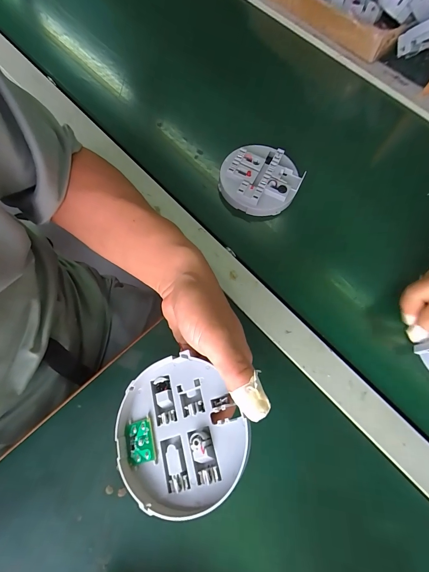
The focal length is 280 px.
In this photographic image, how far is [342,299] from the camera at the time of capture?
71.4cm

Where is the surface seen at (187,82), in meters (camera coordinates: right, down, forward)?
(-0.102, -0.775, 1.064)

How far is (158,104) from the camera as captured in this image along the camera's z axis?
1.26m

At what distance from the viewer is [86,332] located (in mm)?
395

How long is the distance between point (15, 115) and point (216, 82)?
2.965 ft

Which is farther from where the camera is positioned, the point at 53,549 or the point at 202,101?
the point at 202,101

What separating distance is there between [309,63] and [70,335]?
0.66 meters

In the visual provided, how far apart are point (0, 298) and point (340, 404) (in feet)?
1.19

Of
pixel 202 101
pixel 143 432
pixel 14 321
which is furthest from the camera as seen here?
pixel 202 101

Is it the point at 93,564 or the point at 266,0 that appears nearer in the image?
the point at 93,564

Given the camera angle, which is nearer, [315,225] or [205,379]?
[205,379]

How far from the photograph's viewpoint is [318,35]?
48.8cm

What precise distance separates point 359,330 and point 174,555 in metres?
0.65

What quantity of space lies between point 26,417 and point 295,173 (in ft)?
1.47

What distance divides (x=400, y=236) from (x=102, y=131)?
0.58 m

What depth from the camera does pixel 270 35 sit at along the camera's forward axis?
0.58m

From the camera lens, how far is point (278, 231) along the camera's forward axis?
67.8 centimetres

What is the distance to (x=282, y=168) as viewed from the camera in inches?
14.52

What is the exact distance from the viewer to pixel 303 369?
0.29 m

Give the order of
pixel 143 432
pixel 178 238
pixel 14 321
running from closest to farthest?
pixel 143 432
pixel 178 238
pixel 14 321

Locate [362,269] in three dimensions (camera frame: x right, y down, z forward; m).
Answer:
(0.345, -0.039, 0.651)

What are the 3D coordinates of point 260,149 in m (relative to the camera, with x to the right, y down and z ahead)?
(0.063, -0.187, 0.381)

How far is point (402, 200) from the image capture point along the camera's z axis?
532mm
